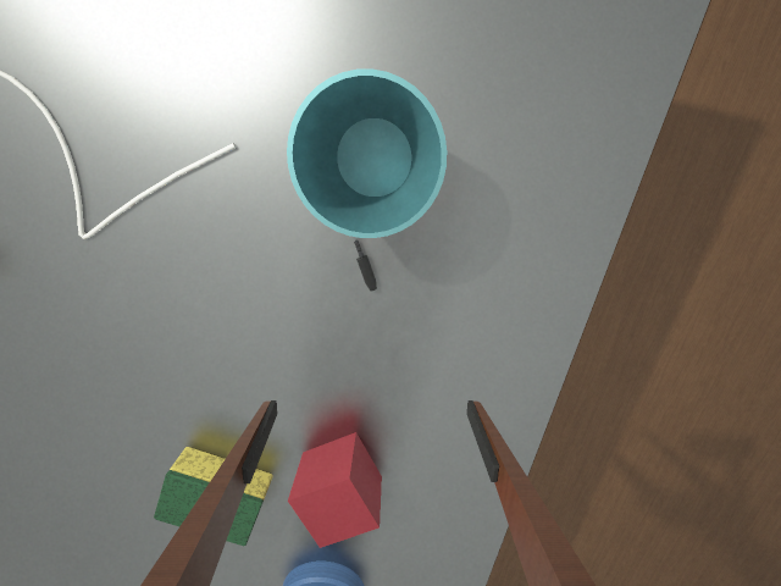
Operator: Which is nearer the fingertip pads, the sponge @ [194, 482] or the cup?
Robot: The cup.
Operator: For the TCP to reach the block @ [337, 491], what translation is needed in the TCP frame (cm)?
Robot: Left 3.2 centimetres, down 16.1 centimetres and forward 12.3 centimetres.
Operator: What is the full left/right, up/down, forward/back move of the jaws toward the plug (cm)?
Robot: Left 0.7 centimetres, up 1.1 centimetres and forward 16.7 centimetres.
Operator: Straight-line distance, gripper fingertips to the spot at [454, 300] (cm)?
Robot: 18.6 centimetres.
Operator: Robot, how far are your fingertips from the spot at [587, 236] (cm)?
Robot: 23.7 centimetres.
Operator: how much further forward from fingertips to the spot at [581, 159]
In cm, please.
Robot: 16.8 centimetres.
